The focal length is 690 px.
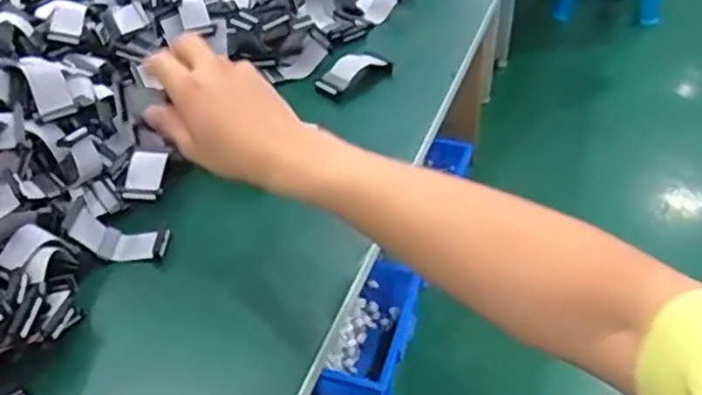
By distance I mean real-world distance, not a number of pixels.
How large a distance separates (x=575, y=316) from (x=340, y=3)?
652mm

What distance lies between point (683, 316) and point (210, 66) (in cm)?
33.1

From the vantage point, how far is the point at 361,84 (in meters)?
0.818

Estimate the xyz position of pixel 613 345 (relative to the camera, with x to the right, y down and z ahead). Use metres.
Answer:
(0.149, 0.085, 0.407)

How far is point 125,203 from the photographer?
0.643m

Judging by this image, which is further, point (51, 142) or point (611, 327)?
point (51, 142)

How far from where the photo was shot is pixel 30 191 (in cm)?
59.4

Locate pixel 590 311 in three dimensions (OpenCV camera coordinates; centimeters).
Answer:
(13.7, 6.6, 40.9)

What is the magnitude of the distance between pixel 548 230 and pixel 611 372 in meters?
0.089

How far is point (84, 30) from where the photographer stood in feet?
2.472

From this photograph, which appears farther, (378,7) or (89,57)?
(378,7)

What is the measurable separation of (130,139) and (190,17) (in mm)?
190

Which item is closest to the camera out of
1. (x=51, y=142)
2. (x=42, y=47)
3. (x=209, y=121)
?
(x=209, y=121)

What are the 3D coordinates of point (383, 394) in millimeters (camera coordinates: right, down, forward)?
(57, 355, 1253)

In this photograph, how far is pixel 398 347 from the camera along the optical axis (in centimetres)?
131.4

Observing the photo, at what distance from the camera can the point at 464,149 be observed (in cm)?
168.2

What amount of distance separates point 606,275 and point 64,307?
382mm

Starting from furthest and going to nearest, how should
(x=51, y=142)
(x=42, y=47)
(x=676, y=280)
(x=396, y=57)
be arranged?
(x=396, y=57) > (x=42, y=47) > (x=51, y=142) > (x=676, y=280)

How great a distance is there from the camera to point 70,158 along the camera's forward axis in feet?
2.002

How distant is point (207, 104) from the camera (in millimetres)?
475

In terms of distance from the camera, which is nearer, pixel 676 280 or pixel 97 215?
pixel 676 280

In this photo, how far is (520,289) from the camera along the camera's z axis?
0.426m

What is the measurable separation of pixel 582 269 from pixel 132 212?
1.349ft
